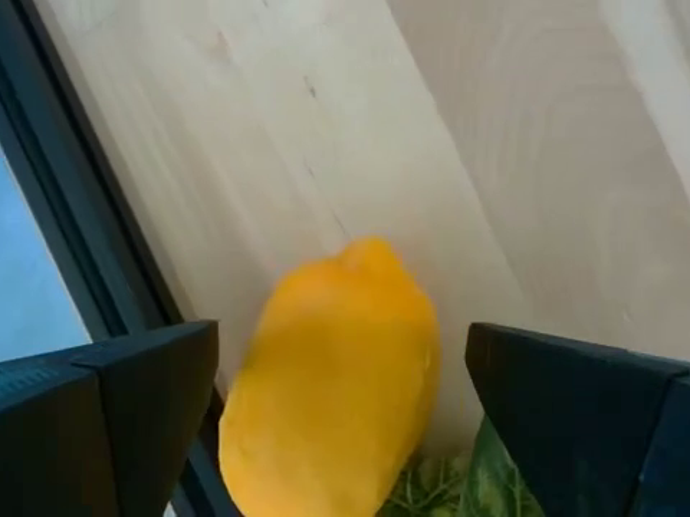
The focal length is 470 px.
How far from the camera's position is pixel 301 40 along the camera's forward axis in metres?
0.14

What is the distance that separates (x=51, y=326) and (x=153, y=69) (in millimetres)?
98

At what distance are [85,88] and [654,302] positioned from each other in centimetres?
18.1

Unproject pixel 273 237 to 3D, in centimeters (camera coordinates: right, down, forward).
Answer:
(-2.2, -0.6, 14.2)

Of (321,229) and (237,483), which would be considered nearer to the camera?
(237,483)

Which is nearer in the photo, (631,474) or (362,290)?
(631,474)

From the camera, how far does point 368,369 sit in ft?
0.38

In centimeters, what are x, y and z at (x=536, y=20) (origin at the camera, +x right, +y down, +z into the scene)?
(5.1, -6.3, 12.8)

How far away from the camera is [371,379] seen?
114 millimetres

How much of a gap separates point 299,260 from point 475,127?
0.06m

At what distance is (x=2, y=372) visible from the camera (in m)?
0.06

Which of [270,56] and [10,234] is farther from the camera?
[10,234]

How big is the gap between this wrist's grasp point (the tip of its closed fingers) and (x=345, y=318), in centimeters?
0.9

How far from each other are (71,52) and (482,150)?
0.442ft

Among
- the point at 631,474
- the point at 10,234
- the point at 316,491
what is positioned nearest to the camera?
the point at 631,474

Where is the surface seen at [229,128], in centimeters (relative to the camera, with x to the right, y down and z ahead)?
(-3.6, -4.0, 14.2)

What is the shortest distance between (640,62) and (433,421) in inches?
4.38

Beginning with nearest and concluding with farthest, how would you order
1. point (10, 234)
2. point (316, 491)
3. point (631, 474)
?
1. point (631, 474)
2. point (316, 491)
3. point (10, 234)

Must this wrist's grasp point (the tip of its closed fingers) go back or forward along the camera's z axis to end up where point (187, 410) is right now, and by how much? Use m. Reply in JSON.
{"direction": "back", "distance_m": 0.028}

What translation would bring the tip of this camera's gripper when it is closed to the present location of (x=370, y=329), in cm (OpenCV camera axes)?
(0.6, -0.2, 0.7)

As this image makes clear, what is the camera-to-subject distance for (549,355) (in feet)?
0.28

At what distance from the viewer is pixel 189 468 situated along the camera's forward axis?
14.1 cm

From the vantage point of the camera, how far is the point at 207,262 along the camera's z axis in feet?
0.48

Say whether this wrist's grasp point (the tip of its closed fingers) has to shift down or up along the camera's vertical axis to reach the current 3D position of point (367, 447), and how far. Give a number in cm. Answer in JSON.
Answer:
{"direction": "down", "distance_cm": 2.5}

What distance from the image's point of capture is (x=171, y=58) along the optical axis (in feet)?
0.47

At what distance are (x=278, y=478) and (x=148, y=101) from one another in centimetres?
11.9

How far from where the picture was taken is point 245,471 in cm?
11.2
